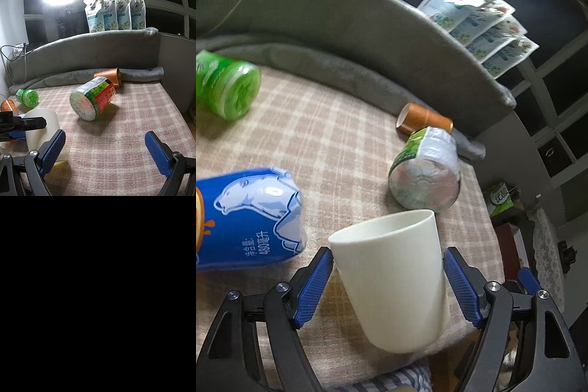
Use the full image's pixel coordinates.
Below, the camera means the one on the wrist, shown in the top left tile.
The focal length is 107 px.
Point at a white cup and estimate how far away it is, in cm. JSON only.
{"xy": [43, 129], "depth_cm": 14.3}
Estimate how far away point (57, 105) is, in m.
0.330
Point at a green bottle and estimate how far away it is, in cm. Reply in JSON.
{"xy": [28, 97], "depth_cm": 30.6}
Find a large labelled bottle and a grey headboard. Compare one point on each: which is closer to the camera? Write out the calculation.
Large labelled bottle: pixel (92, 98), depth ~ 21.3 cm
Grey headboard: pixel (86, 48), depth ~ 37.6 cm
Comparison: 21.3 < 37.6
Closer: large labelled bottle
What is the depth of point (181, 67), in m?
0.367
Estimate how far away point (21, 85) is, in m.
0.459
